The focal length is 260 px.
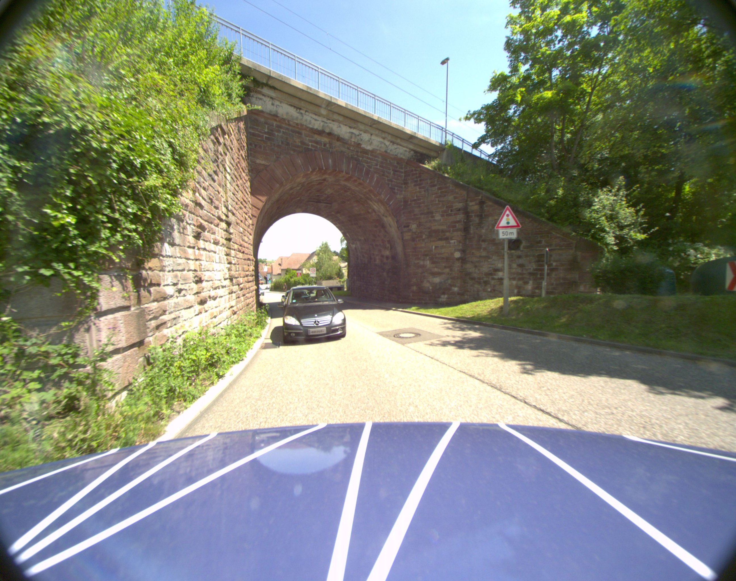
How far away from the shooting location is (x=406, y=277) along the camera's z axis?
15025 mm

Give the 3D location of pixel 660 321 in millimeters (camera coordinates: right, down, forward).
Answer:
(6154, 592, 5466)

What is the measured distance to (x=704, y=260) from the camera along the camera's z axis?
31.8ft

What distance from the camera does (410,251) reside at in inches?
582

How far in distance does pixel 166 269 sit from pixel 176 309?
67 cm

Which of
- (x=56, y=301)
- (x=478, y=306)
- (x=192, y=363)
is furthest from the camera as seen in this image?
(x=478, y=306)

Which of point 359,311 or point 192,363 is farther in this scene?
point 359,311

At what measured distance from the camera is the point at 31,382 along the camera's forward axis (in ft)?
6.74

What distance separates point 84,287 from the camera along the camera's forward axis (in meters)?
2.22

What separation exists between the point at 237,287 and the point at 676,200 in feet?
68.2

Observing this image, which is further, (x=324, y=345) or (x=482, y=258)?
(x=482, y=258)

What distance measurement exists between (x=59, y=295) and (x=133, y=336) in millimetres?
993

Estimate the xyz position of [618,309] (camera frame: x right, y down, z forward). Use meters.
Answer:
(6.07, 0.40, 6.31)

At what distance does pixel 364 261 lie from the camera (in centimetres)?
2092

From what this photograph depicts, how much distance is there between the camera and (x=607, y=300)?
7618 millimetres

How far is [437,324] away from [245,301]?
698 cm

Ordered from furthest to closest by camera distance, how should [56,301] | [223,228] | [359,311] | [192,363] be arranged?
[359,311]
[223,228]
[192,363]
[56,301]

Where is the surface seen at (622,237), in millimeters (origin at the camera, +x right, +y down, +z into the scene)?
(10339, -2289, 10564)

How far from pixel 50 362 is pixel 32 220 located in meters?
1.14

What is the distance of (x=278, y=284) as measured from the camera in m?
56.7

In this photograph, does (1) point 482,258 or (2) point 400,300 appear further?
(2) point 400,300

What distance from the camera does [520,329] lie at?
7.71 m

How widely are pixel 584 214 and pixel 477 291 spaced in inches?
206
